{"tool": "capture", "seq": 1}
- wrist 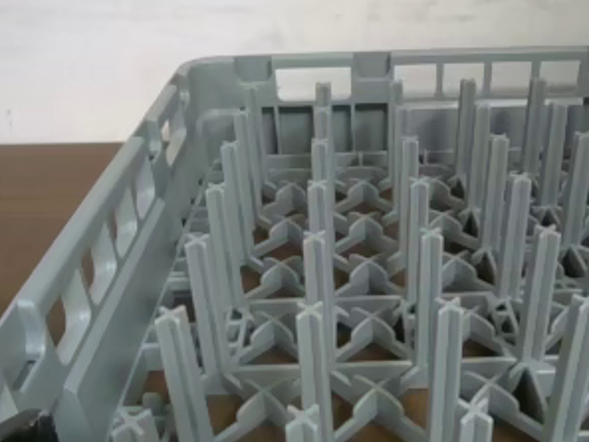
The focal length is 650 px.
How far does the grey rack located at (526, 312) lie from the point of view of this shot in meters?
Looks like 0.306 m.

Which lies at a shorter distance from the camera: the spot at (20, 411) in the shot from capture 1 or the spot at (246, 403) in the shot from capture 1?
Should be the spot at (20, 411) in the shot from capture 1.

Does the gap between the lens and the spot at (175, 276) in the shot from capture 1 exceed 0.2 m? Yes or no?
yes

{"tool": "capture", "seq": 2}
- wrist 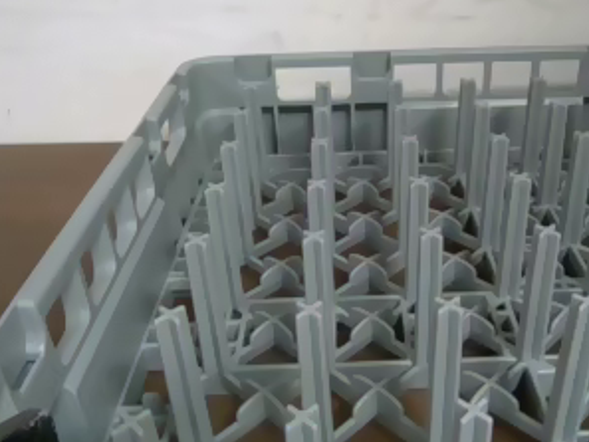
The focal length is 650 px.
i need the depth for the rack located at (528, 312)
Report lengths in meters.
0.304 m, roughly.

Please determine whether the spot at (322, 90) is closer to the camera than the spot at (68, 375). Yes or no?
no

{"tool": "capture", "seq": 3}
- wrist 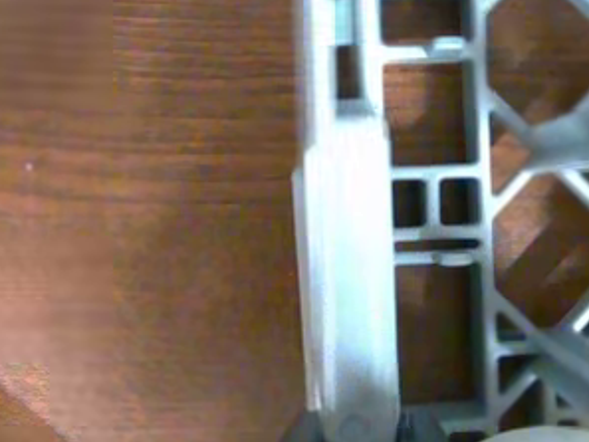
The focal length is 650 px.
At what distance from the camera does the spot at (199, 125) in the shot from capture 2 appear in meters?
Maybe 0.509 m.

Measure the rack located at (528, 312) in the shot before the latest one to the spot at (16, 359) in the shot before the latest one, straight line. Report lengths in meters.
~0.222 m

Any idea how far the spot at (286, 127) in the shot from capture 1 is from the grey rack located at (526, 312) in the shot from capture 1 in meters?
Somewhere around 0.284 m.

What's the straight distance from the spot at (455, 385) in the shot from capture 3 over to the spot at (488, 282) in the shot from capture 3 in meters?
roughly 0.032 m

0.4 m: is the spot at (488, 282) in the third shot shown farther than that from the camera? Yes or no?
no

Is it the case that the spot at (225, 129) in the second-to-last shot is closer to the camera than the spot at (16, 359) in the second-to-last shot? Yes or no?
no

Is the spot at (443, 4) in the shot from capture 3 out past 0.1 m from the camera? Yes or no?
yes

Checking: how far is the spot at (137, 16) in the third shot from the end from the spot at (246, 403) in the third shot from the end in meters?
Just about 0.413 m.

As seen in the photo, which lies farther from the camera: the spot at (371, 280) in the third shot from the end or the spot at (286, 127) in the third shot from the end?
The farther one is the spot at (286, 127) in the third shot from the end.

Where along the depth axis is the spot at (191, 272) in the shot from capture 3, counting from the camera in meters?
0.188 m.

